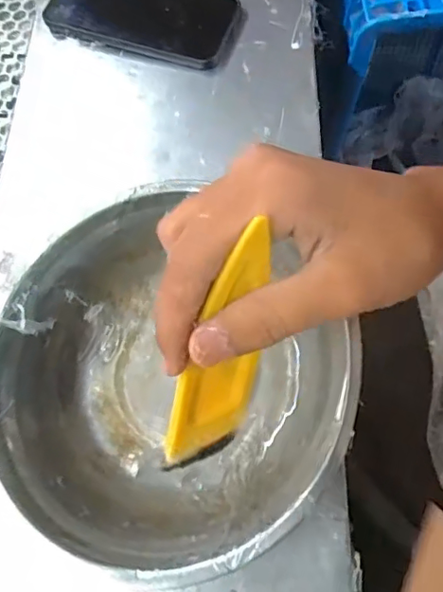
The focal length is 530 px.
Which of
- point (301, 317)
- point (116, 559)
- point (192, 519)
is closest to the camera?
point (301, 317)

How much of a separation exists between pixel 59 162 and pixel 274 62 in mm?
192

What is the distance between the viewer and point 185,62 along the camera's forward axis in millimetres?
419

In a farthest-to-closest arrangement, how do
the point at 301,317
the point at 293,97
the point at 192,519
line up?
1. the point at 293,97
2. the point at 192,519
3. the point at 301,317

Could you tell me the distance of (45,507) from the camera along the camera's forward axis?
299mm

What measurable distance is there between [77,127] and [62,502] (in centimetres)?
27.7

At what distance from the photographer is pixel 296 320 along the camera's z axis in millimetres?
193

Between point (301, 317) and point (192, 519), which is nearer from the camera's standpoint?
point (301, 317)

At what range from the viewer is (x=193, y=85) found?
1.369 ft

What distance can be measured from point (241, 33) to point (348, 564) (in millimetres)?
386

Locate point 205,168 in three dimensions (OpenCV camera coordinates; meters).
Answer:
(-0.011, -0.099, 0.399)

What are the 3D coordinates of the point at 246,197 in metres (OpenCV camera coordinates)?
(0.009, -0.036, 0.185)

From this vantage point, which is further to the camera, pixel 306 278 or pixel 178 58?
pixel 178 58

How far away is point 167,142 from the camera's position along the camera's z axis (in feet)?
1.34

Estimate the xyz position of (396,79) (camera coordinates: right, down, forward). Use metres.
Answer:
(0.407, -0.506, 1.147)

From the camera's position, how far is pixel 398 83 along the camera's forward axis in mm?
1150

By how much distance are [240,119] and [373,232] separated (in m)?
0.25

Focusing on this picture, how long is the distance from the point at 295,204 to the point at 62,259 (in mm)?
197

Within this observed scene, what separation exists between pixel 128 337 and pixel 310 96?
0.737 ft

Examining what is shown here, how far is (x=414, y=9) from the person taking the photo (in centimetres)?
41.4

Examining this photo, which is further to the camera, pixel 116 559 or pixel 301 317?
pixel 116 559

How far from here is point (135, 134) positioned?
41.9cm

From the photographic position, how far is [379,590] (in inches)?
16.67
